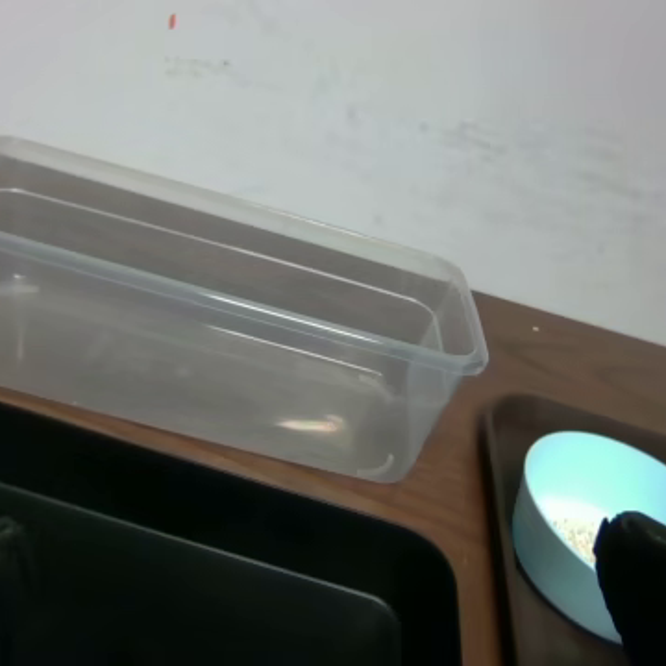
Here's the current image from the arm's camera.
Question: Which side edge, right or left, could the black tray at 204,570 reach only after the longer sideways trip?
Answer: right

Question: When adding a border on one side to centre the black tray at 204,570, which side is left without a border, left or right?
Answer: right

